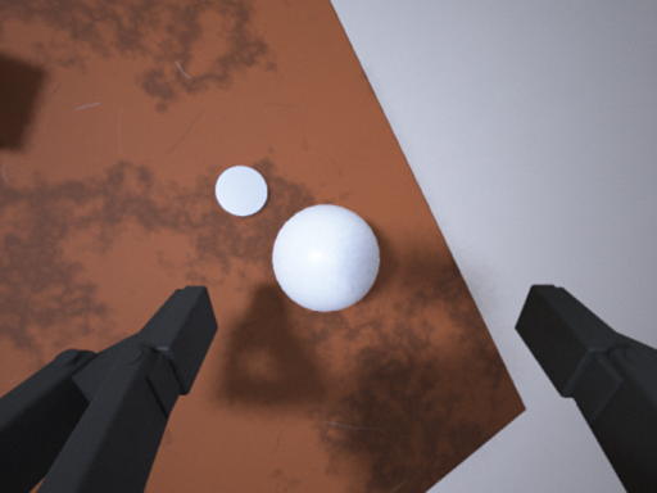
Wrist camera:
Measured from the camera, the point at (146, 489) is 12.7 cm away.
The coin near (241, 190) is farther from the camera than the ball near (326, 258) by 3.3 cm.
Looking through the camera, the point at (583, 184) is about 98.0 cm away.
The depth of the point at (540, 257) is 93.8 cm.
Along the camera's viewing axis, the point at (588, 444) is 97.5 cm out.
The point at (117, 39) is at a depth of 12.6 cm.
The camera's distance to the point at (507, 285) comes out to 90.7 cm.
The range from the camera to the point at (574, 125) is 97.4 cm.
